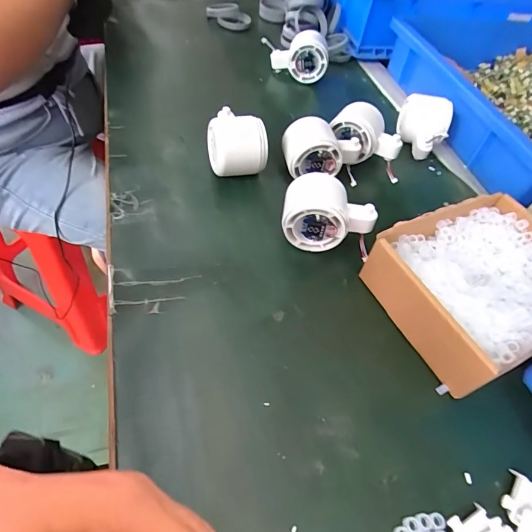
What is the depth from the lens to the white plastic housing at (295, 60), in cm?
56.1
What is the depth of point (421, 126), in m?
0.445
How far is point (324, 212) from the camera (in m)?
0.320
